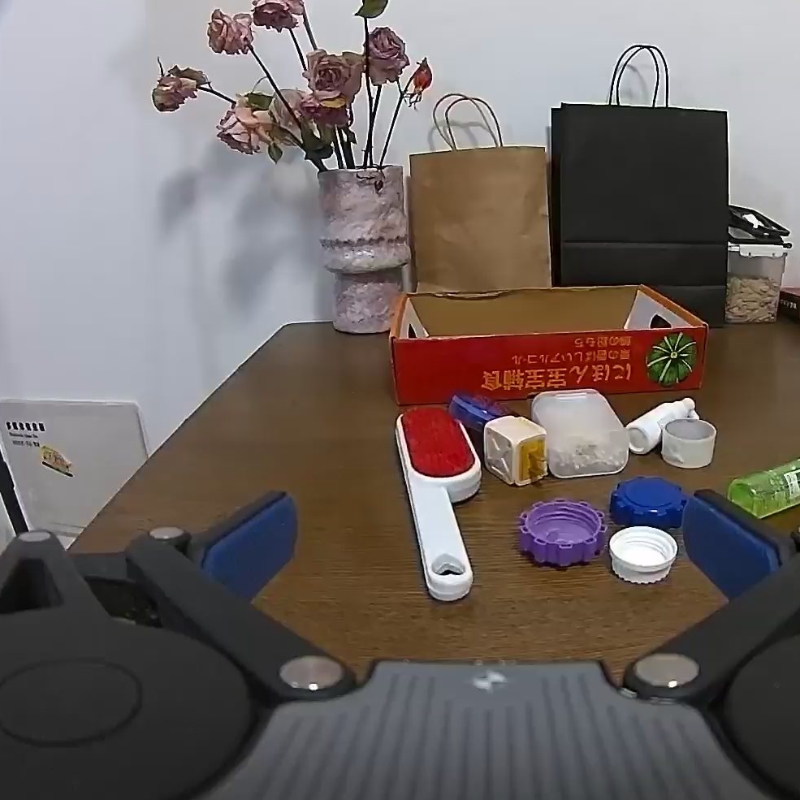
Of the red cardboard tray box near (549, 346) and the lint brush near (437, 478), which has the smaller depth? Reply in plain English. Measured from the camera, the closer of the red cardboard tray box near (549, 346) and the lint brush near (437, 478) is the lint brush.
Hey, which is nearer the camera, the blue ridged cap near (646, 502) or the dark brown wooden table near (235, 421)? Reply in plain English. Looking at the blue ridged cap near (646, 502) and the dark brown wooden table near (235, 421), the camera sits closer to the blue ridged cap.
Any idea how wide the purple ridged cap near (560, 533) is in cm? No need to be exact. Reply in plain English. The purple ridged cap near (560, 533) is approximately 6 centimeters in width.
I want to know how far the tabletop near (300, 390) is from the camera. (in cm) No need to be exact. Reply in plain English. The tabletop near (300, 390) lies at roughly 67 centimeters from the camera.
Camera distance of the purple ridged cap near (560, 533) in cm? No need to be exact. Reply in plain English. Measured from the camera, the purple ridged cap near (560, 533) is 36 centimeters away.
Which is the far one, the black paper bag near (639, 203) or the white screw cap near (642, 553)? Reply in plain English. Of the black paper bag near (639, 203) and the white screw cap near (642, 553), the more remote from the camera is the black paper bag.
